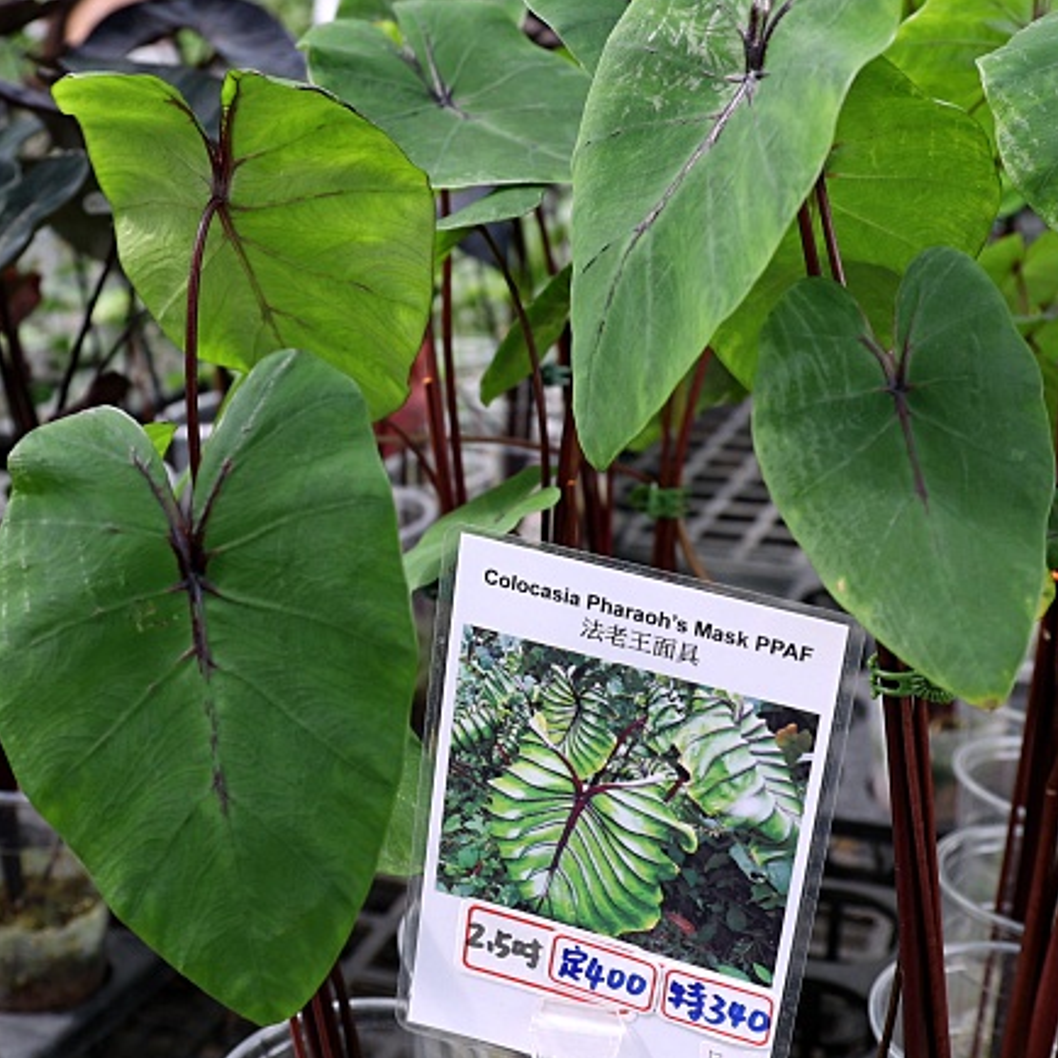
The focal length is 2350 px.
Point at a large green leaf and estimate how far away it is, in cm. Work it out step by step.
Position in the image: (208, 674)
Edge pixels: (237, 388), (242, 1015)
Size in the image = √((242 - 237)² + (1015 - 388)²) = 627 px
Real size ≈ 14.4 cm
Distance = focal length × real size / size in the image = 2350 × 14.4 / 627 = 54.0 cm
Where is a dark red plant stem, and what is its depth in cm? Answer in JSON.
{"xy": [925, 995], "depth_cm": 62.2}
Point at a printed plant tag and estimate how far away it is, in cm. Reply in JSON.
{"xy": [622, 817], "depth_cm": 58.5}
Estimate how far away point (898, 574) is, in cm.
50.7
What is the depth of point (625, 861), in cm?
58.7
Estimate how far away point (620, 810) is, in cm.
58.6
